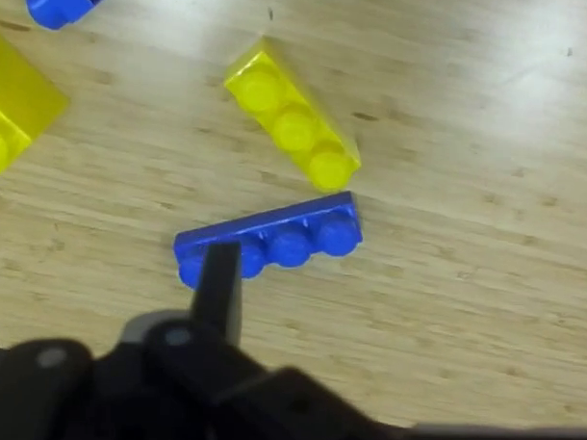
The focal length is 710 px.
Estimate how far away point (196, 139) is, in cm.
46.1
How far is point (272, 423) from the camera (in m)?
0.09
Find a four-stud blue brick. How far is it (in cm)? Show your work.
Position in the image: (283, 231)
Endpoints: (177, 263), (359, 219)
Apparent size = sqrt((359 - 177)**2 + (263 - 219)**2) = 187 px
True size ~ 12.2 cm
Distance from the camera = focal length * true size / apparent size = 710 * 12.2 / 187 = 46.3 cm
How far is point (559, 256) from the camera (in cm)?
50.4
